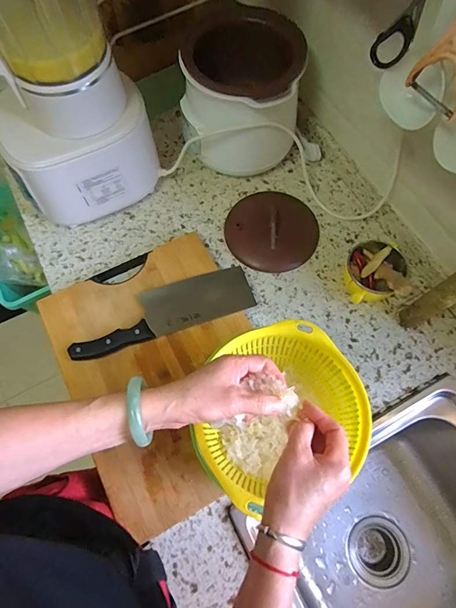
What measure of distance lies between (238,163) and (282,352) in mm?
374

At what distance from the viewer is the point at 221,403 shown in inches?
13.99

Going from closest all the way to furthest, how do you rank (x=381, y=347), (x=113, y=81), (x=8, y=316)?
(x=113, y=81)
(x=381, y=347)
(x=8, y=316)

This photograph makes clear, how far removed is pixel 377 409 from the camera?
57.0cm

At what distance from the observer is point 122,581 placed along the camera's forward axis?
0.332 m

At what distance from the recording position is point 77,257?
66.9cm

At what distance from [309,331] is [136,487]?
12.42 inches

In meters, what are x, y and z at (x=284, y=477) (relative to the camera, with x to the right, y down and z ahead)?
(0.052, 0.159, 0.342)

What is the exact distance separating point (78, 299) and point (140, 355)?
0.143m

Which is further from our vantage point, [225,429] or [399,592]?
[399,592]

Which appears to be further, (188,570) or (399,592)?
(399,592)

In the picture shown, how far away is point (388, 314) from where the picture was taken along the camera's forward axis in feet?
2.054

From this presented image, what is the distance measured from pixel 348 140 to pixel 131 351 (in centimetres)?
54.2

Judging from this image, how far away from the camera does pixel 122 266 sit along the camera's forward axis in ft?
2.125

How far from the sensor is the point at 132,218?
70.1 cm

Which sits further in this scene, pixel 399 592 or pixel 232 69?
pixel 399 592

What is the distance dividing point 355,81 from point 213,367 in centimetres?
55.5

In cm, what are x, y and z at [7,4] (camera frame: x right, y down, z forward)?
(-23.7, -32.1, 40.0)

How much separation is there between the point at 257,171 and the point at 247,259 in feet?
0.608

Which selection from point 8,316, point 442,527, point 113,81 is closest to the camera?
point 113,81

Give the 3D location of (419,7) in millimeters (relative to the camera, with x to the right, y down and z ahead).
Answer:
(169, -261, 329)

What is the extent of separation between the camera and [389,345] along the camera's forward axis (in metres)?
0.608

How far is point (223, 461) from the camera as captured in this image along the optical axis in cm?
48.0
